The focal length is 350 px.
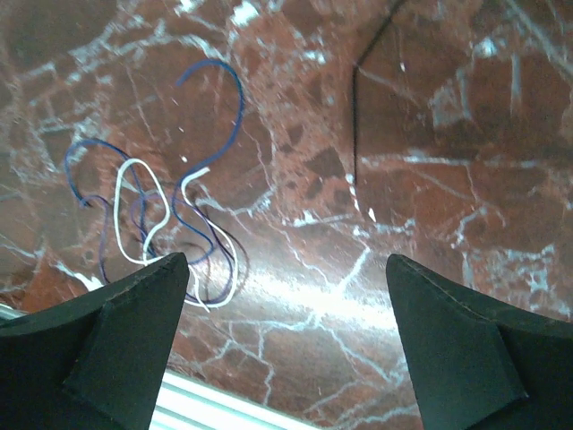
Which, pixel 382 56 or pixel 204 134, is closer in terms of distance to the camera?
pixel 382 56

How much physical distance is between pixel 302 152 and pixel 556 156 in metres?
0.17

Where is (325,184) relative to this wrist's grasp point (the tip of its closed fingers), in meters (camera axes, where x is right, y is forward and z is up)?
(0.033, 0.116, 0.043)

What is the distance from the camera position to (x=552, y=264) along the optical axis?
229 millimetres

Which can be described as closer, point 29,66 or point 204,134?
point 204,134

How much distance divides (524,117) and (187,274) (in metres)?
0.22

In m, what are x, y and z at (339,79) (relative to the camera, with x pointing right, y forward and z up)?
(0.036, 0.249, 0.098)

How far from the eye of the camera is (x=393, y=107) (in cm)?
24.2

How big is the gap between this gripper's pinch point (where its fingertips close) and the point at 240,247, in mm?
150

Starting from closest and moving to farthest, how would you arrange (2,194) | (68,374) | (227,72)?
1. (68,374)
2. (227,72)
3. (2,194)

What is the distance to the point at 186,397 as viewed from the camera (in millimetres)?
336

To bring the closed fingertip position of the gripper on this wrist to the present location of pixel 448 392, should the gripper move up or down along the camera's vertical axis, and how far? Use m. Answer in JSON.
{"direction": "down", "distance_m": 0.028}

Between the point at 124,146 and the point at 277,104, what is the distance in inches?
5.81

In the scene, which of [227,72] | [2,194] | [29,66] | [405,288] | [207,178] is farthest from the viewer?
[2,194]

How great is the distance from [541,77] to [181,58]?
0.838 ft

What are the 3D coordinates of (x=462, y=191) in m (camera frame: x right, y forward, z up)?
(0.118, 0.238, 0.018)

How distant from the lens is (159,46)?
0.29m

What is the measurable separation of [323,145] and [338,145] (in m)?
0.01

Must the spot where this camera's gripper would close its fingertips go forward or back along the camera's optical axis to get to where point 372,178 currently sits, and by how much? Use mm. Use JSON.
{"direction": "forward", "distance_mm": 105}

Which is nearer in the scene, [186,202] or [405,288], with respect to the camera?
[405,288]

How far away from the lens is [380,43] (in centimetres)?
23.7

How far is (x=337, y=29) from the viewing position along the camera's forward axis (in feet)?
0.80

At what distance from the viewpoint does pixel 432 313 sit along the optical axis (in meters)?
0.10

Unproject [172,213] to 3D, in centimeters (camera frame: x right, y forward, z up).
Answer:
(-10.2, 30.9, 0.4)

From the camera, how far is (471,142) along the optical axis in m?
0.23

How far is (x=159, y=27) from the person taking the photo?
28.3 cm

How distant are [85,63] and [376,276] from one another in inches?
12.22
